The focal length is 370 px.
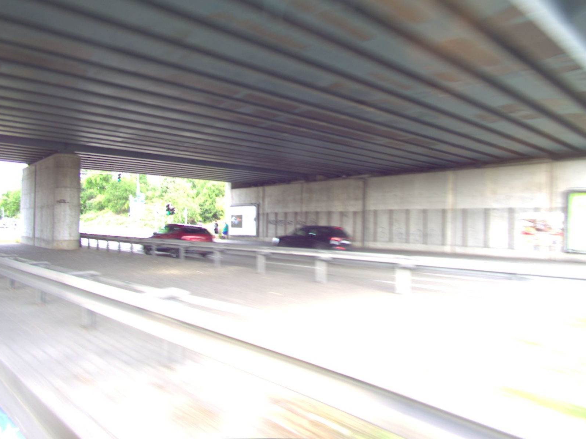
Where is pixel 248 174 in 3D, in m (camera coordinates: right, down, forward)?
(-3.43, -3.36, 27.83)

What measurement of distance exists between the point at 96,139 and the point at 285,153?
29.5 feet

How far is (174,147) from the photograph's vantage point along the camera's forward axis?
1810cm

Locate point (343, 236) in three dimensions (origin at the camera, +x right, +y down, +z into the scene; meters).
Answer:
(2.45, 0.83, 18.02)

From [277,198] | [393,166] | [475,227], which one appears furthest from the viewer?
[277,198]

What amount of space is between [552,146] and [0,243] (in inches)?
1114

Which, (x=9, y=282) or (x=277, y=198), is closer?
(x=9, y=282)

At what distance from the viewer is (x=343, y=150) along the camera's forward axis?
1777 centimetres

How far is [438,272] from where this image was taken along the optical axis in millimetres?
7316

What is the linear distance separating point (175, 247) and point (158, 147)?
6.67m

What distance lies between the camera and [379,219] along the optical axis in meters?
23.4

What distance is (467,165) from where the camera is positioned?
2189 centimetres

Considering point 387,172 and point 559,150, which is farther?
point 387,172

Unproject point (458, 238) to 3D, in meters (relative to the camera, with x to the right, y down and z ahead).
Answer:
(8.88, 1.01, 20.30)

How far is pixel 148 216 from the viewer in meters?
76.6

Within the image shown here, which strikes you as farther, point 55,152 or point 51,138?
point 55,152

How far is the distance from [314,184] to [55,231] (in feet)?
54.7

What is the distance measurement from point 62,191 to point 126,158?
4.39 m

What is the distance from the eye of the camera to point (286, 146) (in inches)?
669

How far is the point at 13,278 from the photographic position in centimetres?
810

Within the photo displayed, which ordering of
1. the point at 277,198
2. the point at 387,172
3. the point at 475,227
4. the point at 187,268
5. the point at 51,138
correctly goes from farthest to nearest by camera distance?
the point at 277,198 → the point at 387,172 → the point at 475,227 → the point at 51,138 → the point at 187,268

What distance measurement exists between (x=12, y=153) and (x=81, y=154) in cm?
434

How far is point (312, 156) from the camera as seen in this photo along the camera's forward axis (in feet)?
66.9
